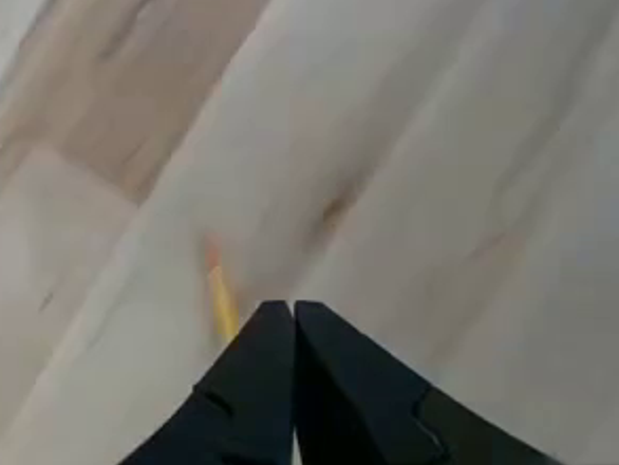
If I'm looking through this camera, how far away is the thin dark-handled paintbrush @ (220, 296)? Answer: About 17.0 centimeters.
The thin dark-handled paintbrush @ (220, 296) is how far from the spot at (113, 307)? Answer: It's about 2.7 centimeters.
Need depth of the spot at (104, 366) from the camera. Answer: Estimated at 17.0 centimeters.
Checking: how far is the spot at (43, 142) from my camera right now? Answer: 15.6 centimeters, roughly.
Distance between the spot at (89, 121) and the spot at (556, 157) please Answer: About 11.4 centimeters.
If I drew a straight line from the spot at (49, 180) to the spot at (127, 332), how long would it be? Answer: Just about 4.2 centimeters.
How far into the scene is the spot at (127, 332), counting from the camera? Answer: Looks like 16.9 centimeters.
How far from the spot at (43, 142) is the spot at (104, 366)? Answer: approx 5.8 centimeters
